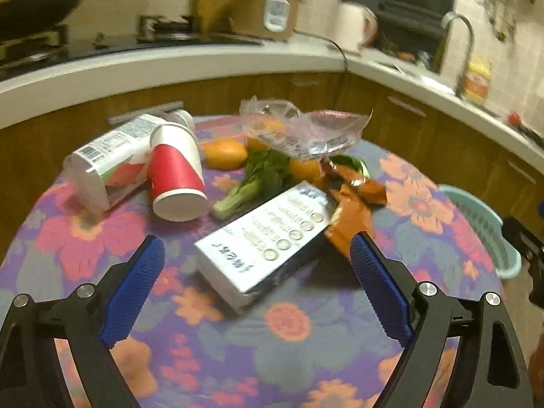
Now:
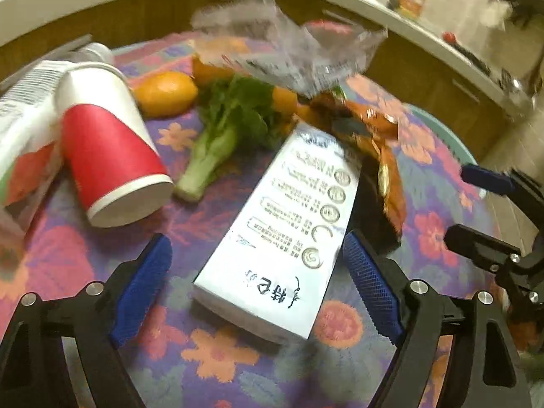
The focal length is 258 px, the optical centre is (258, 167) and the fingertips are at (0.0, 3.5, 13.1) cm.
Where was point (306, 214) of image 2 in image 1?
[278, 231]
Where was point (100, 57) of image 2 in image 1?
[184, 121]
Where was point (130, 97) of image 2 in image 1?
[195, 148]
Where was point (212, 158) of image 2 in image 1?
[239, 195]
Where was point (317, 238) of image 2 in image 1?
[280, 245]
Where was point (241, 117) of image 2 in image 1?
[263, 173]
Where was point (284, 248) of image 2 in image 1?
[254, 244]
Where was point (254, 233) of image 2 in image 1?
[239, 231]
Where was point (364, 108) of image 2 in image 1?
[358, 176]
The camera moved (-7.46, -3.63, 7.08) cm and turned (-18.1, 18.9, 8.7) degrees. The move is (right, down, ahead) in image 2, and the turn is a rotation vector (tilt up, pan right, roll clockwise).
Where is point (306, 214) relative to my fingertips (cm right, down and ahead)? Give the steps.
In image 1: (278, 231)
Lens distortion: small
Corrected for the turn = (278, 231) rotated by (18.1, -18.9, -8.7) degrees = (195, 151)
Disparity in x = 195 − 306 = -111 px
Pixels from centre = 195 − 258 = -63 px
Depth = (focal length × move right − pixels from centre × move ahead) / disparity = (258 × (-7.46) − (-63) × 7.08) / (-111) = (-1924.68 − (-446.04)) / (-111) = -1478.64 / (-111) = 13.3 cm
Right of the camera = (x − centre x) × depth / focal length = (306 − 258) × 13.3 / 258 = 2.5 cm
Down from the camera = (y − centre y) × depth / focal length = (214 − 167) × 13.3 / 258 = 2.4 cm
From the fingertips = (right, down, depth) − fingertips = (2.5, 2.4, 13.3) − (0.0, 3.5, 13.1) = (2.5, -1.1, 0.2) cm
Between the fingers? maybe
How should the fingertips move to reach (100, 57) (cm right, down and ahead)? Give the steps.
In image 1: (184, 121)
Lens distortion: too large to triangulate
Depth ≈ 17.6 cm
Right of the camera ≈ -13.6 cm
Down from the camera ≈ -9.5 cm
From the fingertips = (right, down, depth) − fingertips = (-13.6, -9.5, 17.6) − (0.0, 3.5, 13.1) = (-13.6, -13.0, 4.5) cm
Between the fingers? no
